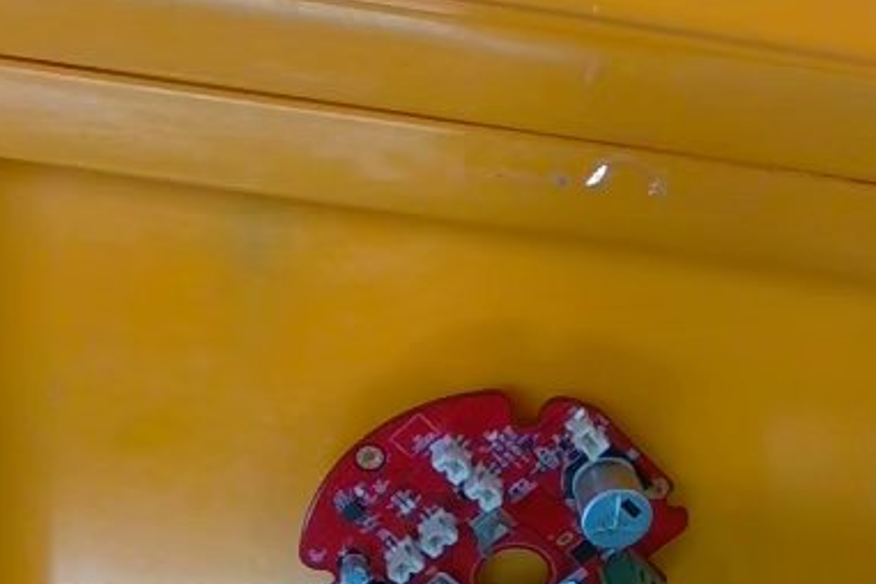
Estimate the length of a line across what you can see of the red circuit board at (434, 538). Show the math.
True size ≈ 8.7 cm
Opposite edges: (304, 533), (658, 548)
Apparent size = sqrt((658 - 304)^2 + (548 - 533)^2) = 354 px
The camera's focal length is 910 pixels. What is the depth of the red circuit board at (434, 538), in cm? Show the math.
Distance from the camera = focal length * true size / apparent size = 910 * 8.7 / 354 = 22.4 cm
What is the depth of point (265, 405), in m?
0.220
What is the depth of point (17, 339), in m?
0.217
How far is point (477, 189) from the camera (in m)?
0.140
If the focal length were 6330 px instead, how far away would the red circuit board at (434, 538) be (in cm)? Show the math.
Distance from the camera = focal length * true size / apparent size = 6330 * 8.7 / 354 = 155.6 cm
